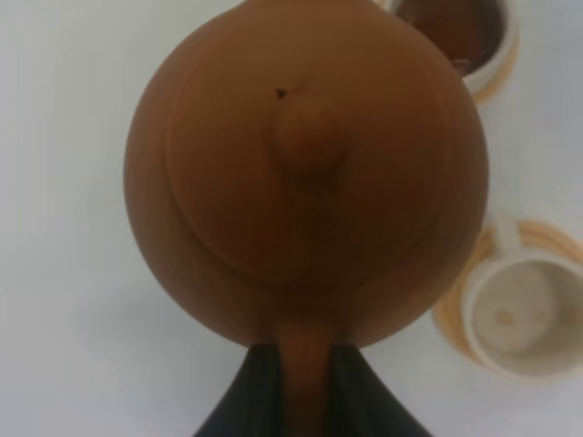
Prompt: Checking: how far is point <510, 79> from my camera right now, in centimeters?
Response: 24.6 cm

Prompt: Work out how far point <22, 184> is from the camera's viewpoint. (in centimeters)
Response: 29.9 cm

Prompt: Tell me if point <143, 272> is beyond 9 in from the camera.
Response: Yes

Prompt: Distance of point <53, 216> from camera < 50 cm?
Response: Yes

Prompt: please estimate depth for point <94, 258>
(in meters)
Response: 0.293 m

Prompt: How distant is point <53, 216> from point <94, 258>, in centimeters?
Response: 3.2 cm

